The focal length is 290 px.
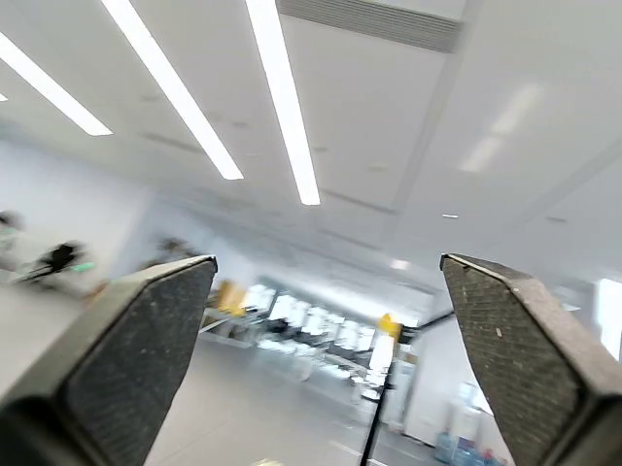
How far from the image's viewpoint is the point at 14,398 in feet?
0.147

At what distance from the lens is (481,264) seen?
0.078 meters

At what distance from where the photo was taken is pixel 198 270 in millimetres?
87

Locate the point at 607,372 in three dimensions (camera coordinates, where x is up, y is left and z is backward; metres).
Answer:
(-0.020, -0.047, -0.047)

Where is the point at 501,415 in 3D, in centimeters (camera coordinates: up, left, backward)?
(-3.8, -4.1, -6.7)

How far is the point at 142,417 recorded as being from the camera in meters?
0.063

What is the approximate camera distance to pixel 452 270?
0.305ft

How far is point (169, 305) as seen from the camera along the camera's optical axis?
0.240ft

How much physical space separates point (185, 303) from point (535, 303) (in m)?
0.083

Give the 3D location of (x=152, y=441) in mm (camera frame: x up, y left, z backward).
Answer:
(-44, 39, -67)

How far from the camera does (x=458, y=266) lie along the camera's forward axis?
0.089 metres

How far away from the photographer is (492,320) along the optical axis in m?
0.071

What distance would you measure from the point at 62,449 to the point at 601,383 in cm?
8.9

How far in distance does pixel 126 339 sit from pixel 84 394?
0.011 m

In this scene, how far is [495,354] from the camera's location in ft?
0.230
